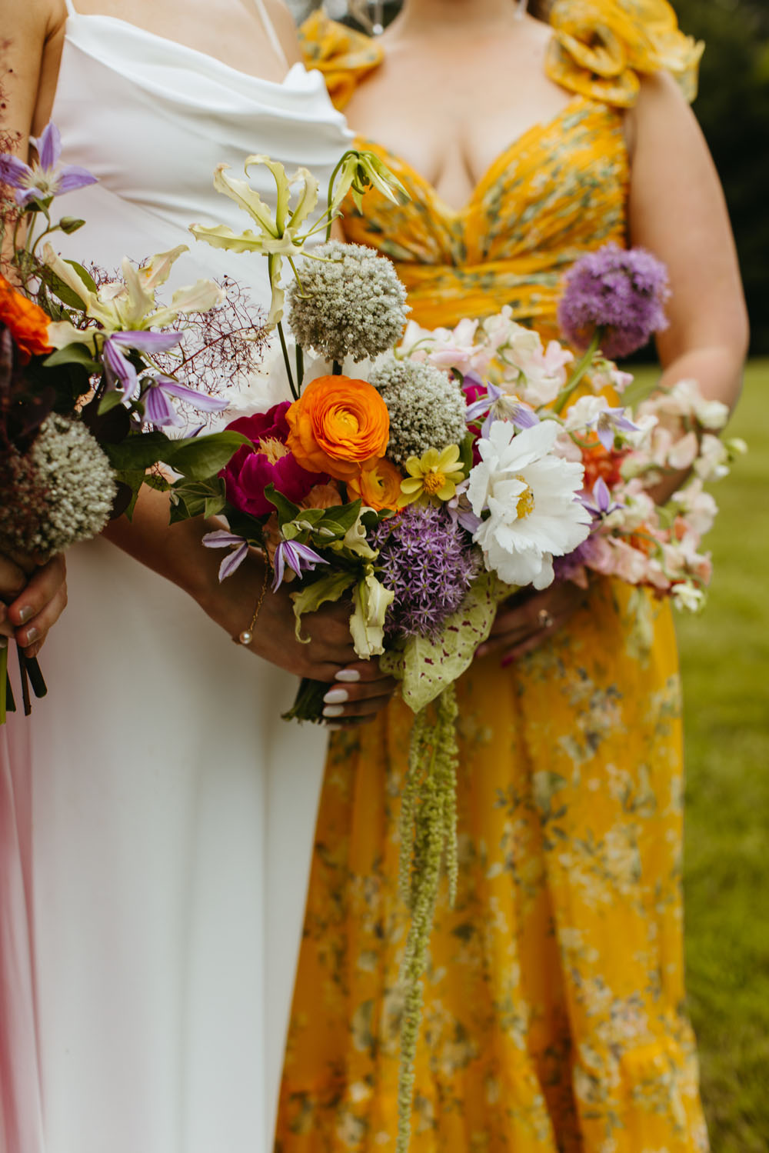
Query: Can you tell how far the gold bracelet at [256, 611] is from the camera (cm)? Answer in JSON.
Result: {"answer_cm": 121.9}
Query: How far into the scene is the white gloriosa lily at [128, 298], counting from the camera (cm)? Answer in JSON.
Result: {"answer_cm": 106.8}
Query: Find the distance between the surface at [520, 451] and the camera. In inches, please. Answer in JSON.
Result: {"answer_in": 47.1}
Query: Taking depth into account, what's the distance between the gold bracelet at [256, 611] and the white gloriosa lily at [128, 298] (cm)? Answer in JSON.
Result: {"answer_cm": 27.8}
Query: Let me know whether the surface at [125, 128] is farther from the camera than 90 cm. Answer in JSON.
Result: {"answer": true}
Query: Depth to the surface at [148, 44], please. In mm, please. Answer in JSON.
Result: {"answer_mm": 1288}
